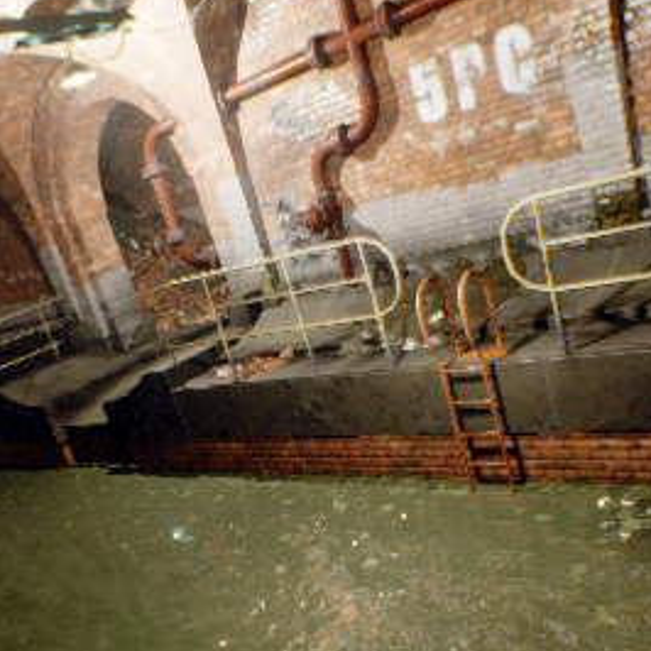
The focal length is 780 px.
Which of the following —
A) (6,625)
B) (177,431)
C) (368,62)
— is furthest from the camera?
(6,625)

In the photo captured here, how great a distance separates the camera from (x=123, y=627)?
509 inches

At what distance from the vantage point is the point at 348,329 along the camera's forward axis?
9.61m

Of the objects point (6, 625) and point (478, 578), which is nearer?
point (478, 578)

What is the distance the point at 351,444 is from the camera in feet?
27.7

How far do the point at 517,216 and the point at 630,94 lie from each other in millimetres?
1606

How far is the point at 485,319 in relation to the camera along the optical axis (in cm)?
815

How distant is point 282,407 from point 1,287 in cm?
980

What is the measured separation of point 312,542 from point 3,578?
32.6 feet

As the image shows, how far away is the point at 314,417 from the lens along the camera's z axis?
8.57 meters

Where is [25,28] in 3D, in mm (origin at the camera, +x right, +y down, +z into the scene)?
(-3249, -3106, 8740)

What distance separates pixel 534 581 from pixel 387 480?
1773 millimetres

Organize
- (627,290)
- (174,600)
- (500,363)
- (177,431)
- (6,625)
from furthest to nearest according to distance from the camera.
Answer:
(6,625) → (174,600) → (177,431) → (627,290) → (500,363)

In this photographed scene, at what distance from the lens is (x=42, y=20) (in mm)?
8919

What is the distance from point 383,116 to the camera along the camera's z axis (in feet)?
31.5

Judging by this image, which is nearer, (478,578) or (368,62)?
(478,578)

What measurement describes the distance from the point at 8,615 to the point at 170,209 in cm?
954

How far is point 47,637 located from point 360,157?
10765 mm

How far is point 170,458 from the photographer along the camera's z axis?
1063 centimetres

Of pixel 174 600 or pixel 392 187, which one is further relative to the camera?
pixel 174 600

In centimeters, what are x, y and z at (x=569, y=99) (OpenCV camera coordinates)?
(237, -214, 833)

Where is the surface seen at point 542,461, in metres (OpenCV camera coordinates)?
(1.94, 1.28, 7.12)

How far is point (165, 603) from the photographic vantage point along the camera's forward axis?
1252 centimetres
